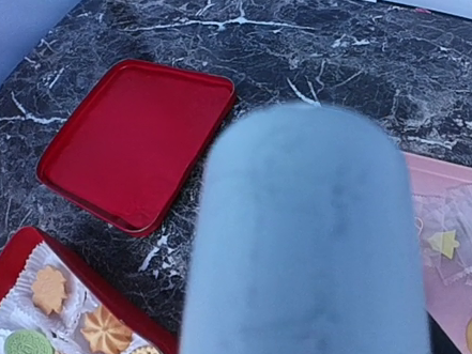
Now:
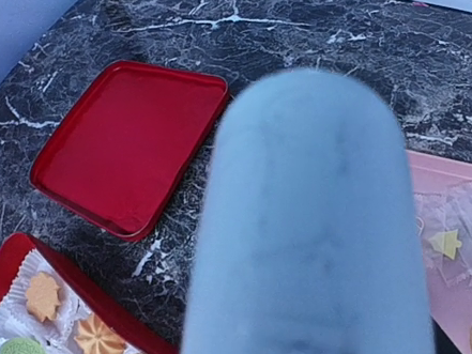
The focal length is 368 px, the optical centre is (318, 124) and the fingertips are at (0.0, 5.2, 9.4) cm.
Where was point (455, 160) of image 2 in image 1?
[454, 164]
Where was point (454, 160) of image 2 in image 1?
[453, 164]
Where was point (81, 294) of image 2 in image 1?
[90, 287]
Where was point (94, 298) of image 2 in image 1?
[103, 291]
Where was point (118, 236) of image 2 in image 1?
[125, 232]
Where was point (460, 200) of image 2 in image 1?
[458, 202]
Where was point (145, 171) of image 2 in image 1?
[152, 169]
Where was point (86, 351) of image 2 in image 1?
[92, 343]
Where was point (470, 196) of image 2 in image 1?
[468, 198]
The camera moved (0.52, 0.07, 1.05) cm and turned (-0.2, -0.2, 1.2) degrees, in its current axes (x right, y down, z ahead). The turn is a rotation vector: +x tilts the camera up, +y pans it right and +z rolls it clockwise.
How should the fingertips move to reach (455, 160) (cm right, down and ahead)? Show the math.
In image 1: (454, 164)
Lens distortion: small
Without the rotation = (454, 164) rotated by (0.2, 0.2, -1.2) degrees = (456, 160)
Disparity in x = 456 - 455 = 1 px, too small to triangulate
Depth ~ 28.4 cm
Right of the camera ~ 11.1 cm
Down from the camera ~ 2.9 cm
Offset = (right, down, depth) - fingertips = (11.1, 2.9, 28.4) - (0.0, 5.2, 9.4) = (11.1, -2.3, 19.0) cm
Between the fingers? no
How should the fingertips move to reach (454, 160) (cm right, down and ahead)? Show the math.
In image 1: (453, 164)
Lens distortion: small
Without the rotation = (453, 164) rotated by (0.2, 0.2, -1.2) degrees = (455, 160)
Disparity in x = 455 - 454 = 1 px, too small to triangulate
Depth ~ 28.4 cm
Right of the camera ~ 11.0 cm
Down from the camera ~ 2.9 cm
Offset = (right, down, depth) - fingertips = (11.0, 2.9, 28.4) - (0.0, 5.2, 9.4) = (11.0, -2.3, 19.0) cm
Between the fingers? no
